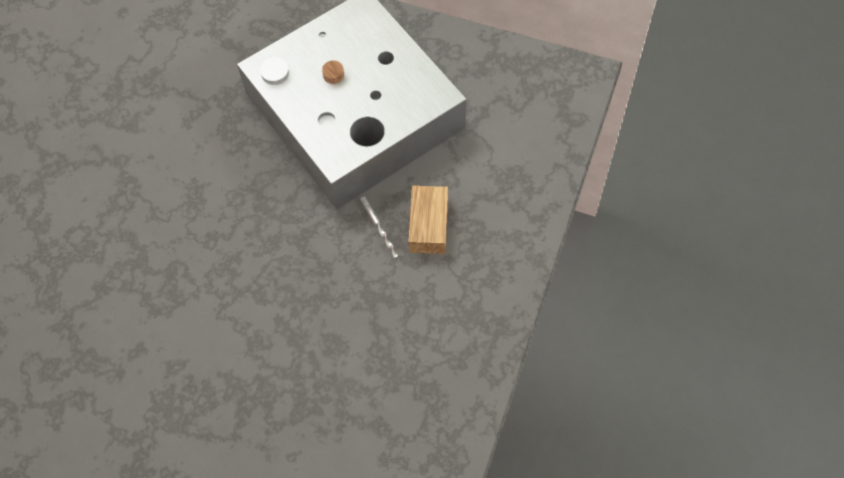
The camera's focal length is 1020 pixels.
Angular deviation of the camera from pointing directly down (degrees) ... 26
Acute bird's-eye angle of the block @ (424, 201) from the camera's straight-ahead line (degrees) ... 6
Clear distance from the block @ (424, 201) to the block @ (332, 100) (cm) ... 3.6
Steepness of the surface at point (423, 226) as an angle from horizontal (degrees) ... 0
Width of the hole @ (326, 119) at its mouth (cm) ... 1.9
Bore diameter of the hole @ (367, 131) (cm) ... 3.7
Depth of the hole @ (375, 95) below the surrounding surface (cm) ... 1.1
